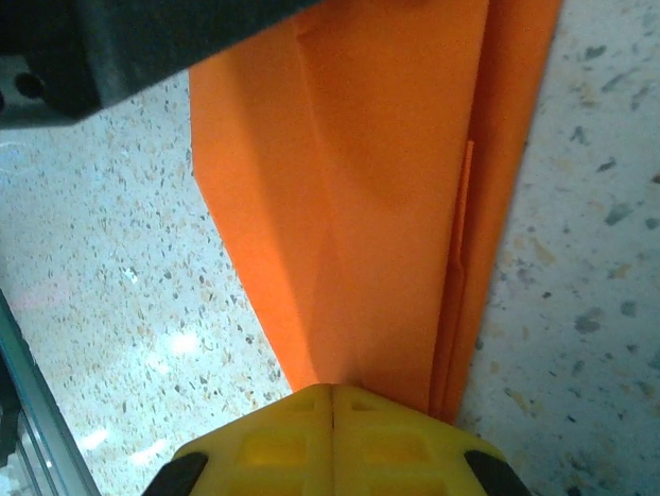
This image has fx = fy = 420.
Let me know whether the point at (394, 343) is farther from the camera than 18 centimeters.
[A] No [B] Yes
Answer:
A
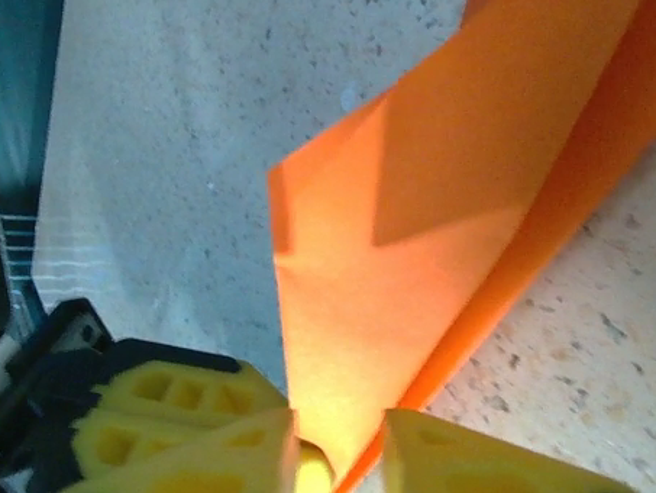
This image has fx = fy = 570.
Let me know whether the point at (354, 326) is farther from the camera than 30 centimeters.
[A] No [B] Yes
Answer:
A
